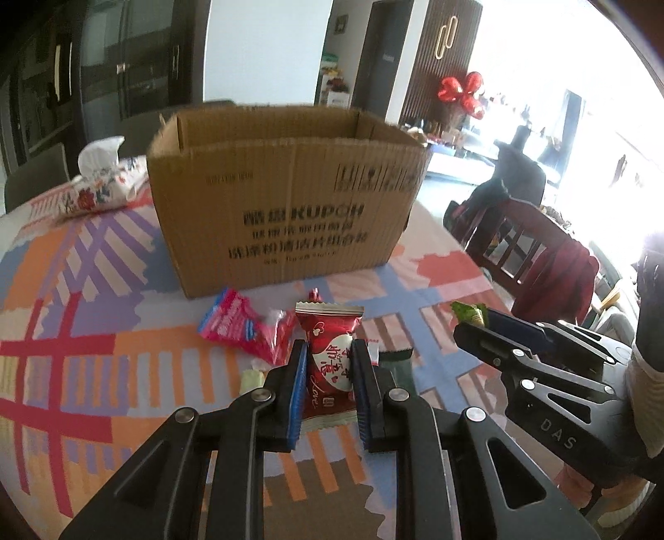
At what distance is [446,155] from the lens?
2055 mm

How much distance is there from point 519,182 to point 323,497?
1.479 meters

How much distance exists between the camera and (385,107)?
229.8 cm

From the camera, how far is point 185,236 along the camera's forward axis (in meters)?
0.171

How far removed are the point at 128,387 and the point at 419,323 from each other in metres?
0.288

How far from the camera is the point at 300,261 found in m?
0.242

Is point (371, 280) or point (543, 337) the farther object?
point (371, 280)

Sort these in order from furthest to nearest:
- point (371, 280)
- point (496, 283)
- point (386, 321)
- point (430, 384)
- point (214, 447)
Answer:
1. point (496, 283)
2. point (371, 280)
3. point (386, 321)
4. point (430, 384)
5. point (214, 447)

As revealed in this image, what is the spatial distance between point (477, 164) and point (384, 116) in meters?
1.159

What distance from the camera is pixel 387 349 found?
0.227 metres

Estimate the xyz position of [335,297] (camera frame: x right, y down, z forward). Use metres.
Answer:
(0.007, 0.016, 0.259)

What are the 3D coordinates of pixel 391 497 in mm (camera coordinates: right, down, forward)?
(48, 163, 138)

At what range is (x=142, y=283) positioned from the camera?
0.229 metres

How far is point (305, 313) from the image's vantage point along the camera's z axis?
0.129 meters

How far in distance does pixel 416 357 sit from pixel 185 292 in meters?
0.228

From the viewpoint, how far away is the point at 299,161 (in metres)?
0.161

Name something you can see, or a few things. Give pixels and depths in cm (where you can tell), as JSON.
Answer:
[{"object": "floral tissue pack", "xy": [100, 183]}, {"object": "colourful patterned cloth", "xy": [82, 315]}, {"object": "dark green packet", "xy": [400, 369], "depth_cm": 20.4}, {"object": "pale green candy", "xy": [253, 380], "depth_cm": 17.9}, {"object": "red heart-print candy packet", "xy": [330, 353], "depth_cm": 11.5}, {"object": "open cardboard box", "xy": [286, 199], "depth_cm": 18.2}]

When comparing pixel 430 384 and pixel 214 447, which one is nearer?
pixel 214 447
